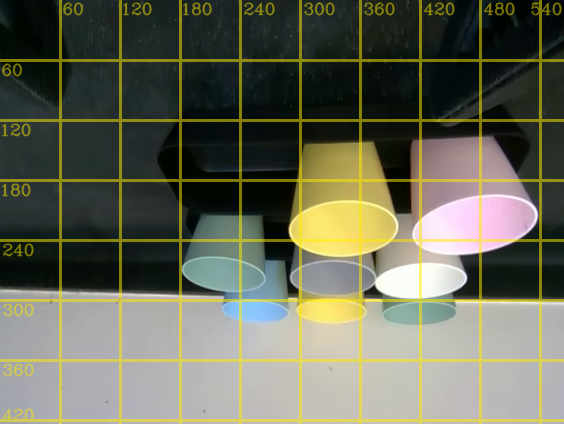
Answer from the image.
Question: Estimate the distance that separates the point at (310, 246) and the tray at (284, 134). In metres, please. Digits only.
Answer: 0.084

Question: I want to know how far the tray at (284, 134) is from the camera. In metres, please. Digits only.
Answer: 0.261

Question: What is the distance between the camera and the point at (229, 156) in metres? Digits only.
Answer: 0.333

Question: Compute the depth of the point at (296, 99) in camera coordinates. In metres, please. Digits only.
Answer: 0.279

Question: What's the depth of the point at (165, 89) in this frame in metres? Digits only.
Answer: 0.274

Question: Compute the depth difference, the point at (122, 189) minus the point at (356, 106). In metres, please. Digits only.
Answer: 0.111

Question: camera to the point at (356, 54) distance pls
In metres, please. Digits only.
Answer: 0.247

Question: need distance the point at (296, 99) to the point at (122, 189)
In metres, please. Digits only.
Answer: 0.212

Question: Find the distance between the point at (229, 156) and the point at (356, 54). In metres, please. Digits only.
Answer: 0.139

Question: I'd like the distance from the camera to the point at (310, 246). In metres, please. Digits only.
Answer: 0.283

